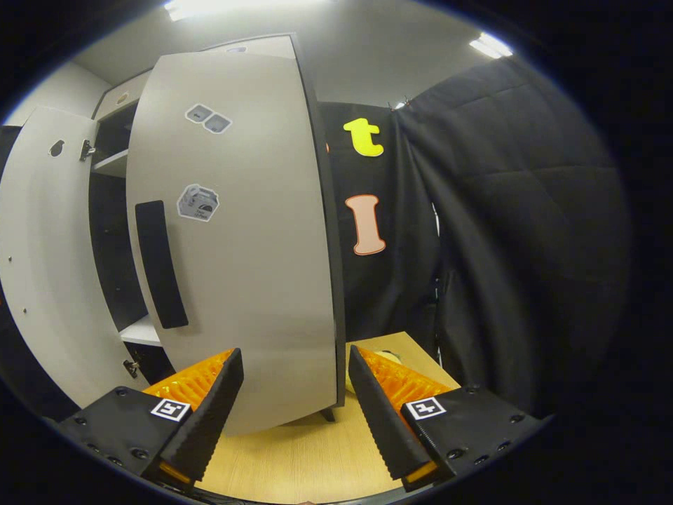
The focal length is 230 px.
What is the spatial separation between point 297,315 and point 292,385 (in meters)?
0.154

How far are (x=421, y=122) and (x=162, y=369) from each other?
155.0 cm

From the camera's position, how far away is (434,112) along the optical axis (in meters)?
0.808

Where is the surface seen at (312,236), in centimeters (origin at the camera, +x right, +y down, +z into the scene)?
(-3.2, -2.4, 30.1)

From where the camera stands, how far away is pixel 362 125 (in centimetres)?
107.6

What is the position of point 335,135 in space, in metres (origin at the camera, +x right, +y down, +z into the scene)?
(0.023, -0.683, 1.022)

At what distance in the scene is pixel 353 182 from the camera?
3.380 feet

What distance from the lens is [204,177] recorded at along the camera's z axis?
0.736 feet

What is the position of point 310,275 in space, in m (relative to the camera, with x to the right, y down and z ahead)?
(-0.036, 0.037, 0.305)

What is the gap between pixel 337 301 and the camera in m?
0.329

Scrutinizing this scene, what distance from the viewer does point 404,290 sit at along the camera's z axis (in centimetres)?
106.6

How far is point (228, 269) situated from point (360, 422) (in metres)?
0.524

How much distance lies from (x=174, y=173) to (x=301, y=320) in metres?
0.283

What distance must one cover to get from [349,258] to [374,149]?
671mm

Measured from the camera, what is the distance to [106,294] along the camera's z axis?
28.8 cm

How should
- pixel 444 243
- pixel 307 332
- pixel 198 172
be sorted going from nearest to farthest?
pixel 198 172
pixel 307 332
pixel 444 243

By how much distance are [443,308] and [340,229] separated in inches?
24.74

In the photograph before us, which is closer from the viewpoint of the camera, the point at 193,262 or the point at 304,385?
the point at 193,262

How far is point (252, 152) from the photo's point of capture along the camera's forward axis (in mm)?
250

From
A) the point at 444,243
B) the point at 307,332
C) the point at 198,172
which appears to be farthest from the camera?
the point at 444,243

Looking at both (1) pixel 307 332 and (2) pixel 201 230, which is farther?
(1) pixel 307 332

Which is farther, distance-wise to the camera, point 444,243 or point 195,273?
point 444,243

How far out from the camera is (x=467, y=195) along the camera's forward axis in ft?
2.499
